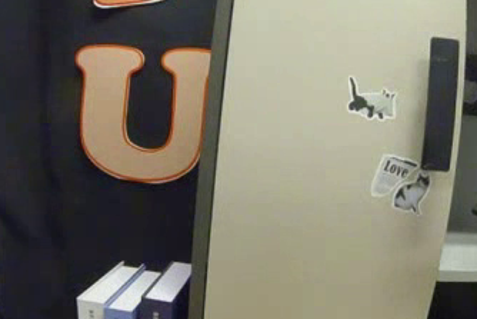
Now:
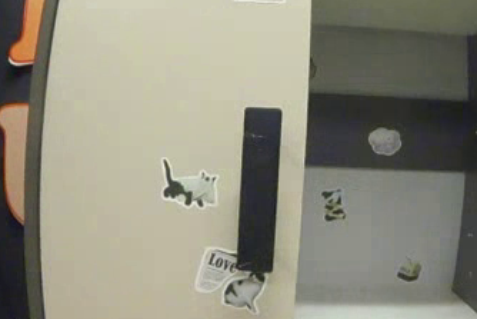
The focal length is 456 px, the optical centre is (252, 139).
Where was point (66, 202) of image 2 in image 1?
[251, 114]
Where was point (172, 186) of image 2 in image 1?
[356, 100]
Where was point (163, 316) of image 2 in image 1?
[336, 223]
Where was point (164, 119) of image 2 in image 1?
[350, 46]
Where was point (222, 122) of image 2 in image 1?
[398, 50]
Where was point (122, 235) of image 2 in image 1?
[305, 146]
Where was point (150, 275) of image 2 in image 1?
[329, 183]
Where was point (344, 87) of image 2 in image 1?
hidden
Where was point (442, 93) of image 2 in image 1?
out of view
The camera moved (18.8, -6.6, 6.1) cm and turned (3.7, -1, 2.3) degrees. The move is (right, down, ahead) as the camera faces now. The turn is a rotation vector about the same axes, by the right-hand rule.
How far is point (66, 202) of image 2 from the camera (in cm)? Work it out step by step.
In image 1: (251, 114)
Lens distortion: too large to triangulate
Estimated depth: about 41.5 cm
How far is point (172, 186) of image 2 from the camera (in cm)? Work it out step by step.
In image 1: (356, 100)
Lens distortion: too large to triangulate
Estimated depth: about 40.5 cm
